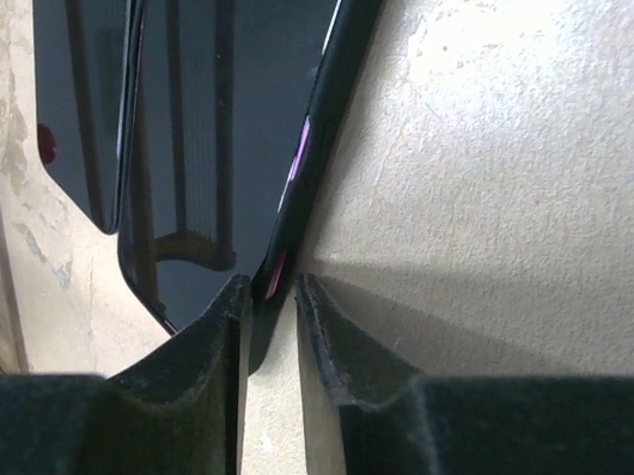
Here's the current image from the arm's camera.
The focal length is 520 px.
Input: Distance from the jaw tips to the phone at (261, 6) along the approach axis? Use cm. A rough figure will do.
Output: 4
